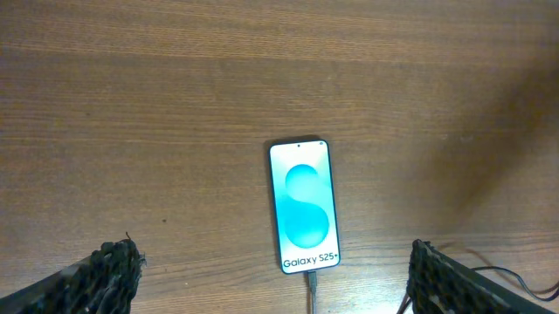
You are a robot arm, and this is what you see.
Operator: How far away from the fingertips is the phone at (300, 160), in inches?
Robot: The phone at (300, 160) lies roughly 10.0 inches from the fingertips.
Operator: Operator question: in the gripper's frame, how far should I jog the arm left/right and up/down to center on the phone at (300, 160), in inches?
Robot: The sideways and vertical offset from the gripper's axis to the phone at (300, 160) is 1.0 inches to the right and 3.3 inches down.
